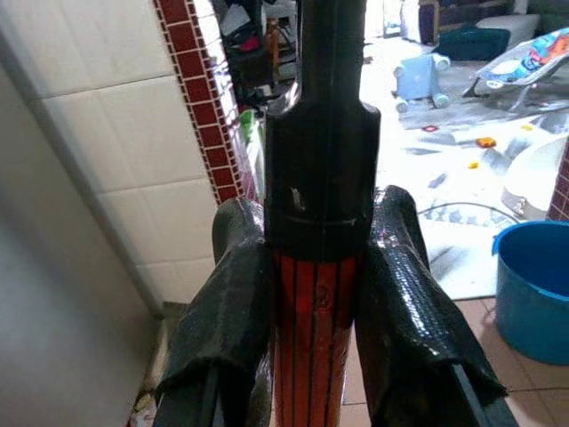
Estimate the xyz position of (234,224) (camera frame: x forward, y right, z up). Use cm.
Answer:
(9.0, -1.3, -0.3)

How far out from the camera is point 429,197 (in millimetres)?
1459

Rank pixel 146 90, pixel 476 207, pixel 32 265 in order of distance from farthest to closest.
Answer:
1. pixel 476 207
2. pixel 146 90
3. pixel 32 265

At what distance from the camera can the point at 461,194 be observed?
56.51 inches

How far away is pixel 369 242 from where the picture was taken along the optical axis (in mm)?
76

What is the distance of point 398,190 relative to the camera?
0.10 metres

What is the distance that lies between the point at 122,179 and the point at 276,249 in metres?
0.89

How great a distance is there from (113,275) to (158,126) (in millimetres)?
366

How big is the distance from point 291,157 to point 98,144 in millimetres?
884

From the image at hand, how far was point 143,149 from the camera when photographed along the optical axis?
823 mm

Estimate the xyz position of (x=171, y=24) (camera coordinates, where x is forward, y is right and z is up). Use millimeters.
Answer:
(671, -214, 346)

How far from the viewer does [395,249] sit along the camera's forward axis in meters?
0.07

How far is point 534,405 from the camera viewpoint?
791mm

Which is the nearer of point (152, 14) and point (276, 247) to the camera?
point (276, 247)

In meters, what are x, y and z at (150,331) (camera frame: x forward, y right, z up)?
(0.963, -0.362, -0.317)

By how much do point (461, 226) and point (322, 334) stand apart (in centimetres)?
133.8

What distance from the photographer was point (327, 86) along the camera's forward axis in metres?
0.06

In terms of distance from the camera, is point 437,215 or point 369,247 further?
point 437,215

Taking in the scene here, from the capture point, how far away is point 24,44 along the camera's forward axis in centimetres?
71.2

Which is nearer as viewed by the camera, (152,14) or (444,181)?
(152,14)

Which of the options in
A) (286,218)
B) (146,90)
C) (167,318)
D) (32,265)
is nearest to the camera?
(286,218)

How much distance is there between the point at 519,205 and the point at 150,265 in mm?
1220
